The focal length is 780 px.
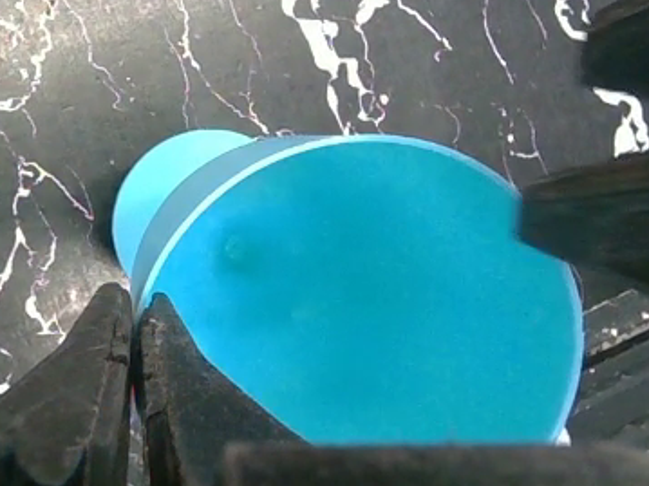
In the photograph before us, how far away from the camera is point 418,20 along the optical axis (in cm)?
39.3

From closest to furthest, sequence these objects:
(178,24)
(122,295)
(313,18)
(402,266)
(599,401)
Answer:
(122,295), (402,266), (178,24), (313,18), (599,401)

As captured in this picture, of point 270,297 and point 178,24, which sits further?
point 178,24

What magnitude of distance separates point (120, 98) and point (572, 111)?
9.29 inches

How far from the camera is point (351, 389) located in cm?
18.6

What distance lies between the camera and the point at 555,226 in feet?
0.379

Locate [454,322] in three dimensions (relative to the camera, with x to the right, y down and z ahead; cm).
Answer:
(2.6, 1.7, 17.7)

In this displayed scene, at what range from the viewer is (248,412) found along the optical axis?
88mm

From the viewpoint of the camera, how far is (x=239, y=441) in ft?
0.257

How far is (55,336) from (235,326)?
0.550 ft

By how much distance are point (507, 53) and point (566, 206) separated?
0.322m

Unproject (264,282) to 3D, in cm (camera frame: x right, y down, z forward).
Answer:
(-1.6, 1.0, 19.9)

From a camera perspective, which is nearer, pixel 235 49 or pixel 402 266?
pixel 402 266

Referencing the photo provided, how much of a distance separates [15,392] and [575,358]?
10.9 centimetres

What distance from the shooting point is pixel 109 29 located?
32.9 cm

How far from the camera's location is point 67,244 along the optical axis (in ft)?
1.087

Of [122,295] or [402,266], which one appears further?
[402,266]

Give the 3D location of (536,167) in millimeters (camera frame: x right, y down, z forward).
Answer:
(104, -39, 430)

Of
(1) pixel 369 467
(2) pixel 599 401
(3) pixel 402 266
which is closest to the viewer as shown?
(1) pixel 369 467

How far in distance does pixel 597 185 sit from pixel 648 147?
377mm

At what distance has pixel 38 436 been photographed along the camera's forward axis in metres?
0.075

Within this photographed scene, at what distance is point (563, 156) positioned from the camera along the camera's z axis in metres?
0.436

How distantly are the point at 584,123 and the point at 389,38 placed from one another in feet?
0.392
